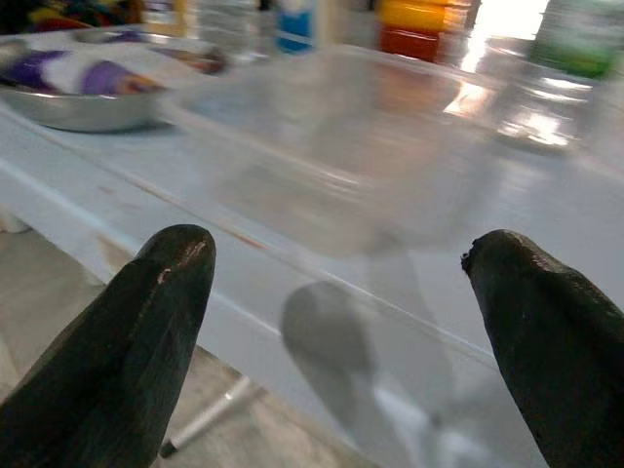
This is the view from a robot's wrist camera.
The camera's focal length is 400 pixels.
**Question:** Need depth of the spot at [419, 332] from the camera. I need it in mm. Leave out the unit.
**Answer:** 129

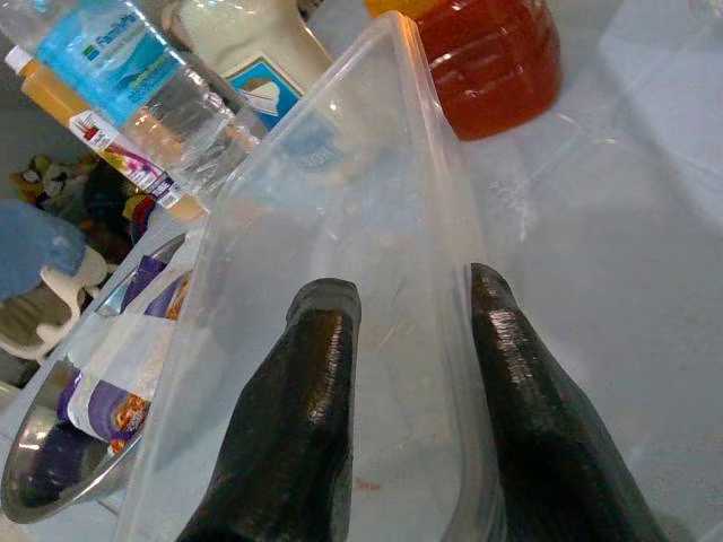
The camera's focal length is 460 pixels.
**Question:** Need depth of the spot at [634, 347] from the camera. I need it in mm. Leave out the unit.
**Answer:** 126

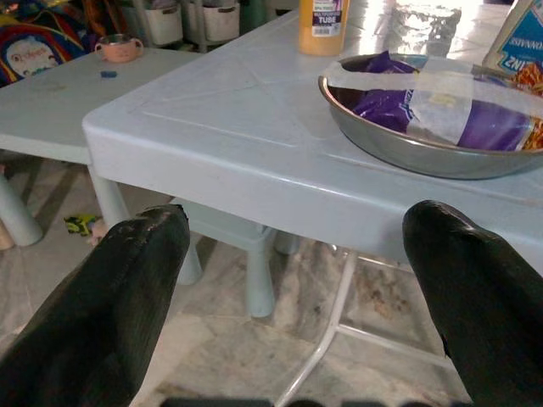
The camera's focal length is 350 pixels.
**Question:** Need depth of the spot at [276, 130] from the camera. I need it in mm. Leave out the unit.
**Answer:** 253

